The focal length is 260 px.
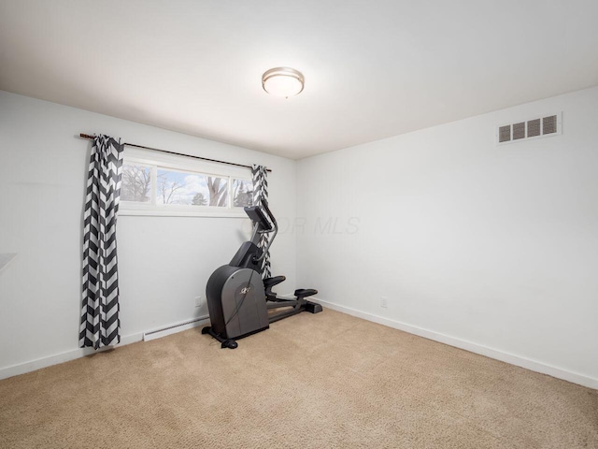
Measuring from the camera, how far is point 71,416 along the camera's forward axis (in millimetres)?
1720

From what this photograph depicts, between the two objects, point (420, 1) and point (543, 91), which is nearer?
point (420, 1)

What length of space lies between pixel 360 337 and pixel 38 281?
3207mm

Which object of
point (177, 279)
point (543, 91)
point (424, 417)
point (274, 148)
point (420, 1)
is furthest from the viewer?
point (274, 148)

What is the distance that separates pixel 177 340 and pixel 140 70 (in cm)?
262

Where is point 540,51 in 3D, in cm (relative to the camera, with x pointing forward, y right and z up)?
(166, 156, 111)

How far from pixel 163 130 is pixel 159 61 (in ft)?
4.77

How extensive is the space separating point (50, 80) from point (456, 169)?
3.74 meters

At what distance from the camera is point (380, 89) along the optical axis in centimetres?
214

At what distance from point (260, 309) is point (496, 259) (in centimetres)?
256

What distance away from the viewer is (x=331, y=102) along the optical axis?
237 centimetres

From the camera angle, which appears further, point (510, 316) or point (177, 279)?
point (177, 279)

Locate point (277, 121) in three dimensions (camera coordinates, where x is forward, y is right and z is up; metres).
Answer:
(2.80, -0.24, 1.12)

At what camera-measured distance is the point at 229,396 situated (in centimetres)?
193

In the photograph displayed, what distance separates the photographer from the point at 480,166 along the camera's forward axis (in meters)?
2.59

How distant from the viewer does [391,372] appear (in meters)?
2.24

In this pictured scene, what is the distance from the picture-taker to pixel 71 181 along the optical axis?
246cm

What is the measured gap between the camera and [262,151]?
13.1 ft

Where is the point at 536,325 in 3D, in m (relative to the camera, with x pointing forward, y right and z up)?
(2.30, 2.13, -0.90)

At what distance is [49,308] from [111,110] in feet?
6.39

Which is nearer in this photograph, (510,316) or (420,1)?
(420,1)

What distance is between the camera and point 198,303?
3.32 m

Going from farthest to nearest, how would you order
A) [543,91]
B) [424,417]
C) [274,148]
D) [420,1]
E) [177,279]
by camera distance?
1. [274,148]
2. [177,279]
3. [543,91]
4. [424,417]
5. [420,1]
